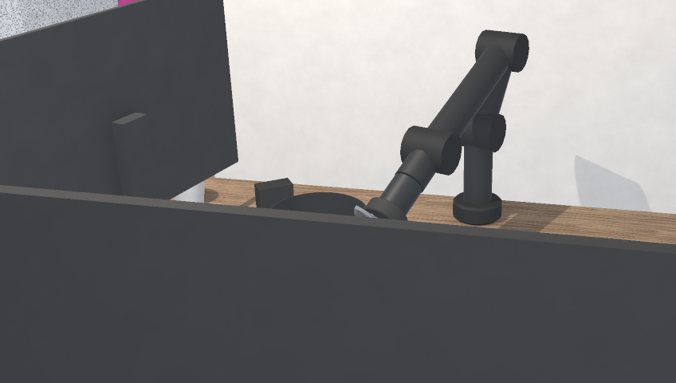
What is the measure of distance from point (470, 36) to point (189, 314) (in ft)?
3.461

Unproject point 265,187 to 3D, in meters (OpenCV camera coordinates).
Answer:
(-0.132, -0.007, 1.600)

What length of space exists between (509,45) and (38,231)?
90.3 cm

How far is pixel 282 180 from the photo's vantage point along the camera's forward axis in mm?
1627

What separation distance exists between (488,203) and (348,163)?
0.493 meters

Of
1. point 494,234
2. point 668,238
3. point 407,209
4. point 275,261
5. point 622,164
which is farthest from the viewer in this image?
point 622,164

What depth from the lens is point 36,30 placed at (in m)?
1.236

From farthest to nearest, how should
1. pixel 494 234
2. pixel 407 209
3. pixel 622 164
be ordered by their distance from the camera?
pixel 622 164 → pixel 407 209 → pixel 494 234

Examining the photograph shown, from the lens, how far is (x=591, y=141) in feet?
6.099

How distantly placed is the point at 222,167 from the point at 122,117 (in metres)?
0.288

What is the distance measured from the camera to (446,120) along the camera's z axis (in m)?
1.439

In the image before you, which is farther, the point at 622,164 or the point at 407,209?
the point at 622,164

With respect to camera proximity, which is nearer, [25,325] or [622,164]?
[25,325]

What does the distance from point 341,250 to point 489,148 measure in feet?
2.352

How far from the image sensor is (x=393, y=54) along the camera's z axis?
6.267 ft

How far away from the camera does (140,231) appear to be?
3.233ft

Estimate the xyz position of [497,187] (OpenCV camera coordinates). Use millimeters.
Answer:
(354, -10, 1961)

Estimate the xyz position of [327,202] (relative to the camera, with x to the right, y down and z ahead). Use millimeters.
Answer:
(-19, 19, 1568)

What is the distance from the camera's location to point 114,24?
136.1 cm

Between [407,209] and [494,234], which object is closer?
[494,234]

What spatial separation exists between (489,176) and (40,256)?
33.72 inches

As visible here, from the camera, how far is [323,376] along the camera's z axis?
3.251ft

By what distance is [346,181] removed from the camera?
206.6 centimetres
